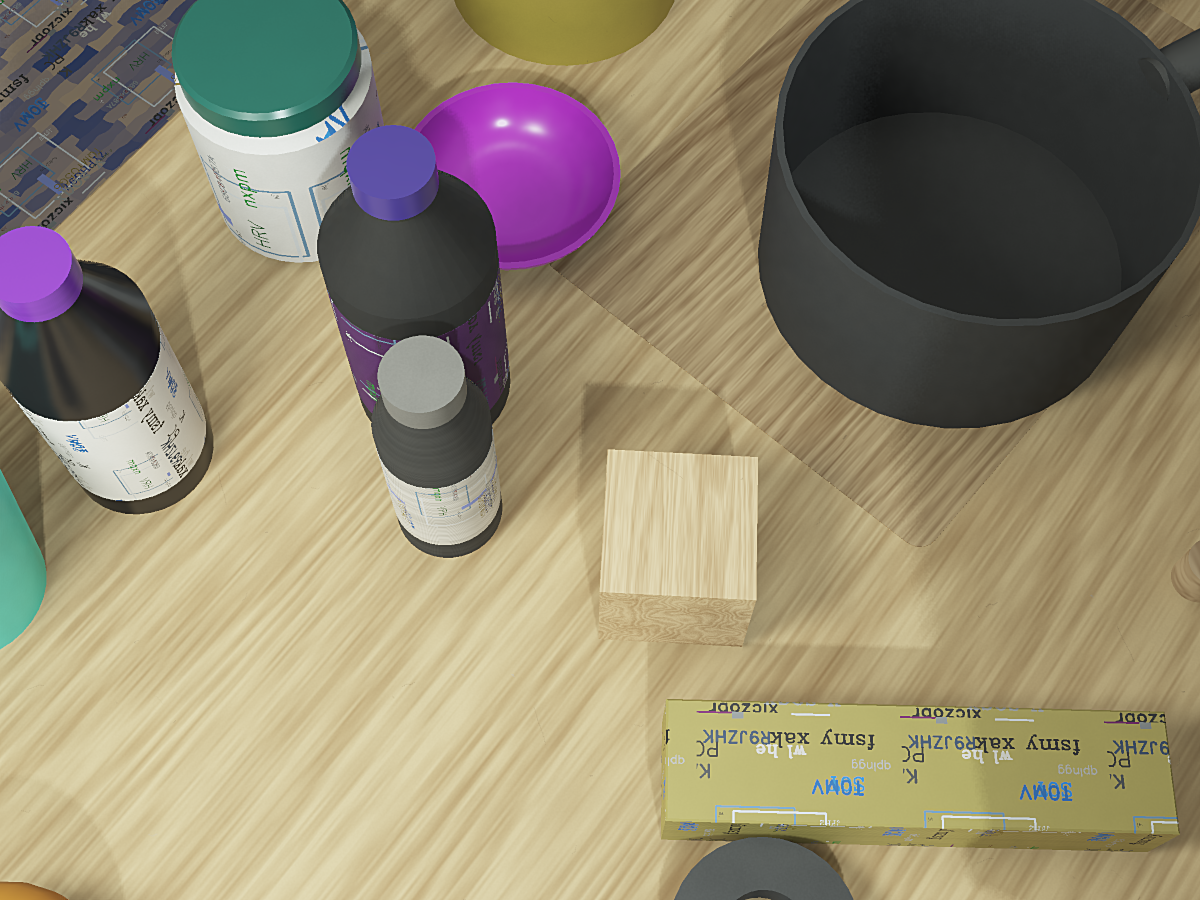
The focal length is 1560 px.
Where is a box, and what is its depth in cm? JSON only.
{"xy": [917, 775], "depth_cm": 56.7}
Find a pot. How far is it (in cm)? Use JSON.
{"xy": [974, 199], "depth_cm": 70.9}
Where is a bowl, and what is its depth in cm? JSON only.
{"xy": [529, 166], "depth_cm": 71.5}
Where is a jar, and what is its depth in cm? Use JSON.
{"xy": [274, 112], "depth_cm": 60.1}
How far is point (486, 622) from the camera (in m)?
0.629
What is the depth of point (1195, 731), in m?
0.613
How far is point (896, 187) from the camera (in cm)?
71.1
